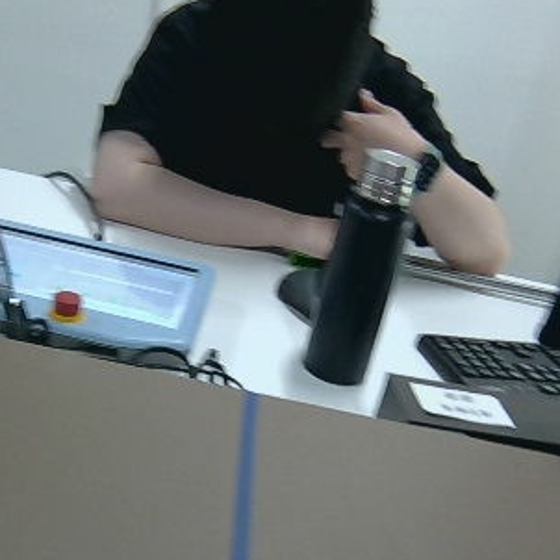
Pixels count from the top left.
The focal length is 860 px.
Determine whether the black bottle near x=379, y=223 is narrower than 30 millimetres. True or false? False
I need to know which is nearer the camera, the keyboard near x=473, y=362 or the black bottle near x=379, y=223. The black bottle
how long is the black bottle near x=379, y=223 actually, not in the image Approximately 230 millimetres
